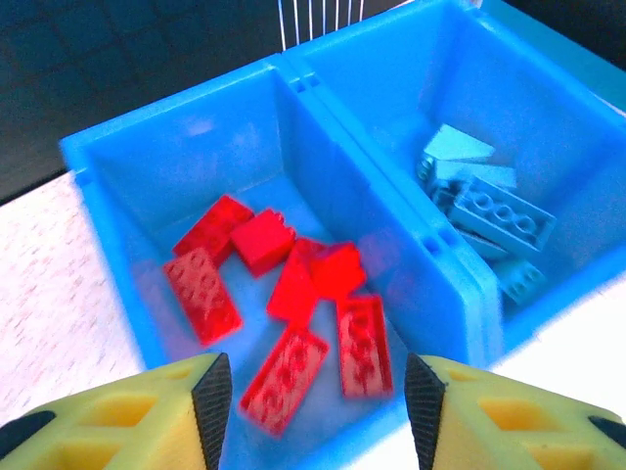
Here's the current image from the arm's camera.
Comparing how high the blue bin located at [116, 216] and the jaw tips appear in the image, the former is higher.
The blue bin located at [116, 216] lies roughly 17.6 centimeters from the fingertips.
